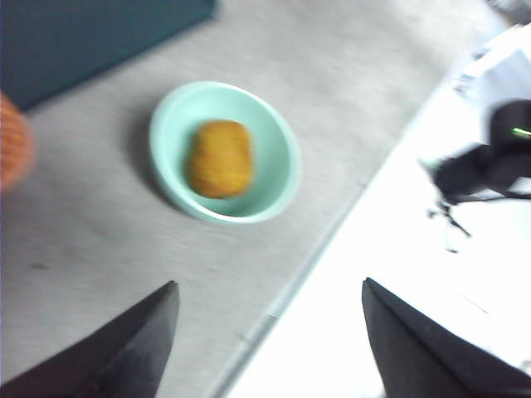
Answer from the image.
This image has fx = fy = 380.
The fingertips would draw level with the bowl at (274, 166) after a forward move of 22.1cm.
